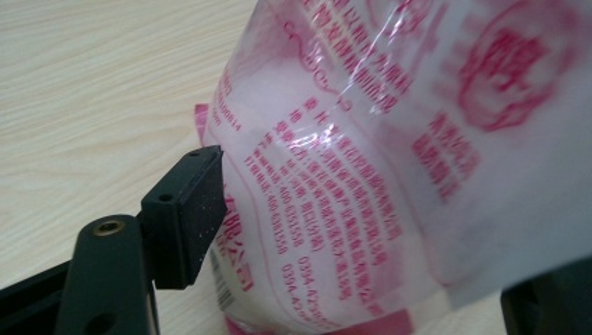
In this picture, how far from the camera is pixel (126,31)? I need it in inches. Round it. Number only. 9
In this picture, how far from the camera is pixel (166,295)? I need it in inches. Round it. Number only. 5
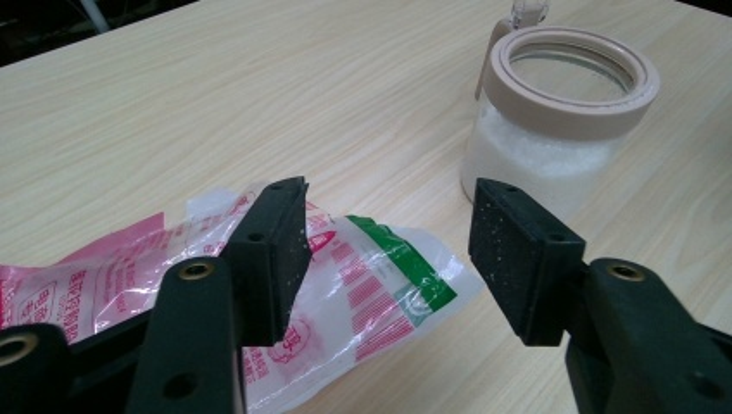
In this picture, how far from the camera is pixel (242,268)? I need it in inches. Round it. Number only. 3
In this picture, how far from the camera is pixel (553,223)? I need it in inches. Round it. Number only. 3
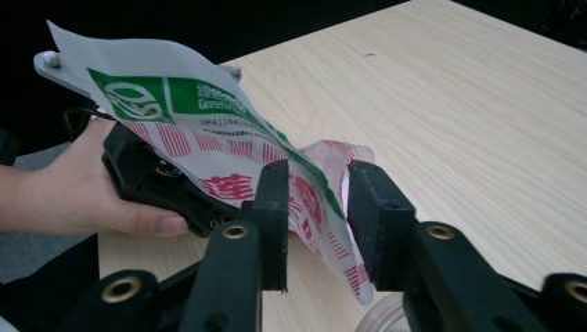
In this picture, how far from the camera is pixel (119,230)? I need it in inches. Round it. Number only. 7
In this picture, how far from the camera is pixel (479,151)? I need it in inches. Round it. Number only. 12
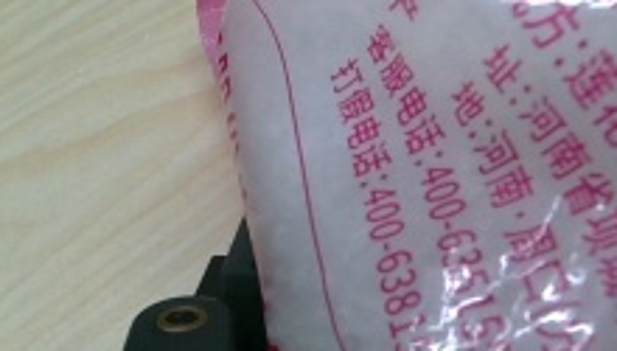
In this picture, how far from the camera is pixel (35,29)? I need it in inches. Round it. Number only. 8
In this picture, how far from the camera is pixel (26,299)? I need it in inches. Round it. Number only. 6
